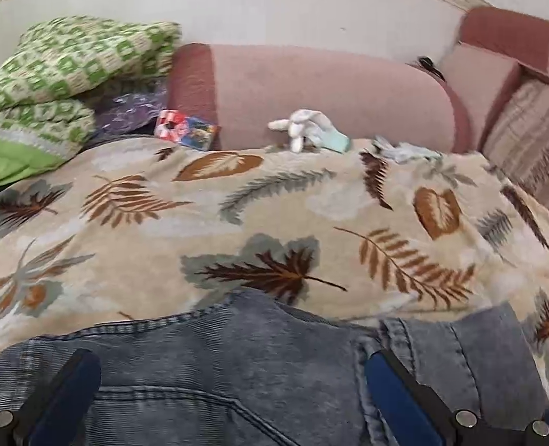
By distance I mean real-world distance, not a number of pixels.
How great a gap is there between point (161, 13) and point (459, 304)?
0.910m

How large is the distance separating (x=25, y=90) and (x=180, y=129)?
312 millimetres

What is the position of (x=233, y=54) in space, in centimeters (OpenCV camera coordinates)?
(-7.9, -37.6, 62.5)

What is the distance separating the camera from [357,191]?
0.474 metres

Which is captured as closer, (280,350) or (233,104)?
(280,350)

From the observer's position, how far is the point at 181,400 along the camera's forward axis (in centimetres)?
15.2

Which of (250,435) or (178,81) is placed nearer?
(250,435)

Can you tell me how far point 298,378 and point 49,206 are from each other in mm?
412

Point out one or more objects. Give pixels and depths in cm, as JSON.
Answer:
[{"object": "green patterned quilt", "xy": [69, 62], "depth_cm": 43.9}, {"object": "small white toy", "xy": [305, 127], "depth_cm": 62.2}, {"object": "pink bolster", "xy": [326, 93], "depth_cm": 64.0}, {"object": "leaf-patterned blanket", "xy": [141, 237], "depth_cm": 33.3}, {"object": "colourful packet", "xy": [187, 129], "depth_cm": 58.4}]

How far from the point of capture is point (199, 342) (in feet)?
0.643

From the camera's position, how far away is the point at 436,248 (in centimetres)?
37.9

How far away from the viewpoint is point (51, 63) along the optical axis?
427 mm

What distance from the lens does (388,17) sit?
82.6cm

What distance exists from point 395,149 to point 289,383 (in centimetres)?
60.5

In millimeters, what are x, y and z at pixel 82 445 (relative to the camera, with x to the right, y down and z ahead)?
(-96, 113, 109)

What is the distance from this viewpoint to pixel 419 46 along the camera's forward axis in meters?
0.895

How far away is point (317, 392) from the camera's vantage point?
0.183m

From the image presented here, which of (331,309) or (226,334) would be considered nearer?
(226,334)
